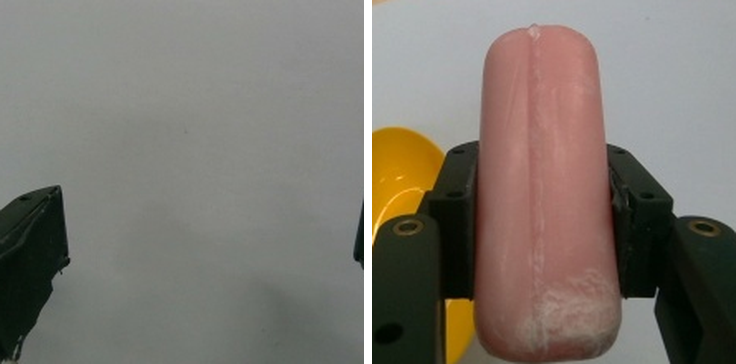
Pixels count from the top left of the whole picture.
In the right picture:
[request] checking depth order, the point at (x=649, y=151) or the point at (x=516, y=7) nearer the camera?
[reply] point at (x=649, y=151)
[request] is the point at (x=654, y=331) more distant from the lens than the point at (x=455, y=88)
[reply] Nope.
[request] Work out how far the point at (x=713, y=126) is from the point at (x=632, y=128). (in meters)
[reply] 0.062
